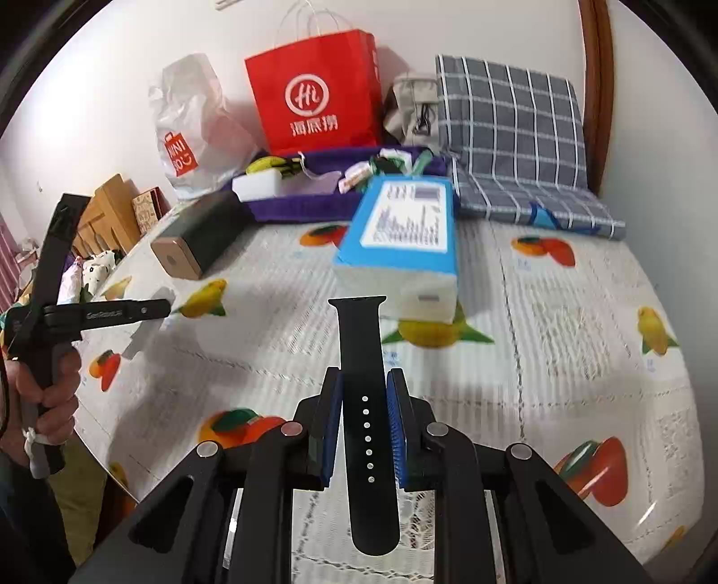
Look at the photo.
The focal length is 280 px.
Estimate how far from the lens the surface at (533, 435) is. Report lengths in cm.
14.2cm.
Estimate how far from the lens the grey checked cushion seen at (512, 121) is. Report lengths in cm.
31.7cm.
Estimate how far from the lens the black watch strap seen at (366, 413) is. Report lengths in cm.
10.8cm.
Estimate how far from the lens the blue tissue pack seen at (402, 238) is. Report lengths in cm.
20.2cm.
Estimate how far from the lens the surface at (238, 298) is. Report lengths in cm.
26.8cm.
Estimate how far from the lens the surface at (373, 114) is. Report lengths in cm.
41.2cm.
